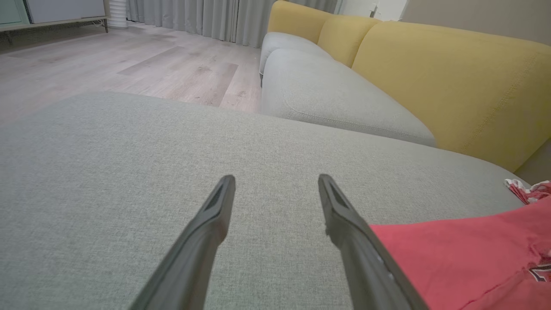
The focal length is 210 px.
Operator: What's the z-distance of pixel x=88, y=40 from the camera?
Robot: Roughly 181.7 cm
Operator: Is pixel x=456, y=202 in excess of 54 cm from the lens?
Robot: No
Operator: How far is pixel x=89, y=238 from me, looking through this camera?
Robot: Roughly 16.5 cm
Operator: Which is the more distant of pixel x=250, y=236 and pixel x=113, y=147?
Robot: Pixel x=113, y=147
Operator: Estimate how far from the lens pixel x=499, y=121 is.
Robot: Roughly 59.4 cm
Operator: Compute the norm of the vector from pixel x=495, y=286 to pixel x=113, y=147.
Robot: Roughly 44.3 cm
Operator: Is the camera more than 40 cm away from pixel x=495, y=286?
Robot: No
